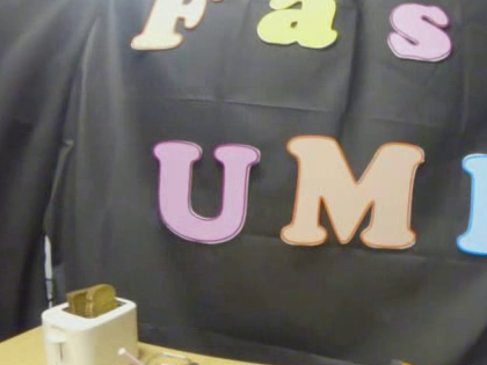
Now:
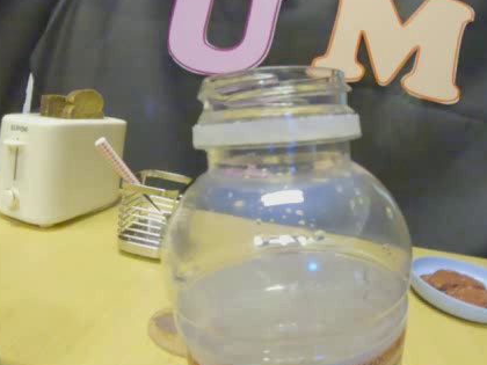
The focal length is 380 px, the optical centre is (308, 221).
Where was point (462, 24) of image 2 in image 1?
[413, 168]
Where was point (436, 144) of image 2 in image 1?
[397, 285]
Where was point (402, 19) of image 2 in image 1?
[356, 177]
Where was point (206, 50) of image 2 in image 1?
[193, 219]
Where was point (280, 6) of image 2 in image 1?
[248, 177]
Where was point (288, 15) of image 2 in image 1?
[256, 185]
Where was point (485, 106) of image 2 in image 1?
[439, 243]
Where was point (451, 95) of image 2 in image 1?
[407, 240]
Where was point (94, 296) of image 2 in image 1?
out of view
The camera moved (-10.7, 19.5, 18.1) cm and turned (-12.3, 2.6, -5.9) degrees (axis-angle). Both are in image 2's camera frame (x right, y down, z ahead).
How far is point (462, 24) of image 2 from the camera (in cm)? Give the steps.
In image 1: (413, 168)
Lens distortion: too large to triangulate
Depth by eye ≈ 71.0 cm
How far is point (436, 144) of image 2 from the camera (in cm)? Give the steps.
In image 1: (397, 285)
Lens distortion: too large to triangulate
Depth by eye ≈ 78.8 cm
